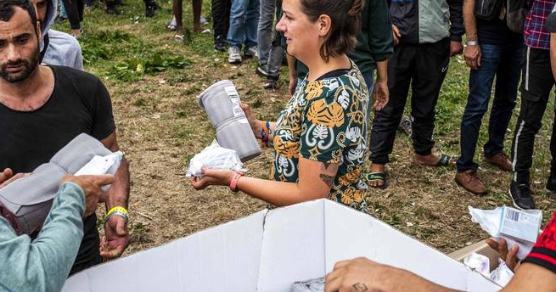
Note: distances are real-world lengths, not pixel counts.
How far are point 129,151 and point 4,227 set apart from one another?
15.5 feet

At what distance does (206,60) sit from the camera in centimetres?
878

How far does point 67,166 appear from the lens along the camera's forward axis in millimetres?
2303

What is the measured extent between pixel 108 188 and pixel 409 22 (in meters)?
3.72

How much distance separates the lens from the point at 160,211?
550cm

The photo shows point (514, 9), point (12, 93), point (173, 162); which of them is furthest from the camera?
point (173, 162)

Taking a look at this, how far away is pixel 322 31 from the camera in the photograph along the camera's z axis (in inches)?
120

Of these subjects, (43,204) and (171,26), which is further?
(171,26)

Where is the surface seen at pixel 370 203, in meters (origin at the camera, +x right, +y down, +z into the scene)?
(0.67, 0.41, 5.55)

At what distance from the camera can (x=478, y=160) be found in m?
6.21

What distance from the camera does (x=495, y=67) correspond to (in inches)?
222

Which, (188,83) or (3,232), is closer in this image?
(3,232)

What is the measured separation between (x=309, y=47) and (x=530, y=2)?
2.71 m

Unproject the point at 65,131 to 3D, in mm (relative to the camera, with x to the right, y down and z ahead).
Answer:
(-855, -60, 3031)

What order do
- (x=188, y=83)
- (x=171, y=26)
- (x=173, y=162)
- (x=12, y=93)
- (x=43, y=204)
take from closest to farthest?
(x=43, y=204)
(x=12, y=93)
(x=173, y=162)
(x=188, y=83)
(x=171, y=26)

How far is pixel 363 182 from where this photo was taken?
10.5 ft

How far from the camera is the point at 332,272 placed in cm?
185

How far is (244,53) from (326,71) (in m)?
5.85

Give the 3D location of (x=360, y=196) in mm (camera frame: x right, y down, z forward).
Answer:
(339, 207, 3164)

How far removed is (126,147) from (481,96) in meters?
3.01

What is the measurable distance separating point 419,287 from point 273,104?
225 inches

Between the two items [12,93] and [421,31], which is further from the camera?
[421,31]

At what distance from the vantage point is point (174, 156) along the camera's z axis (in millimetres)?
6413
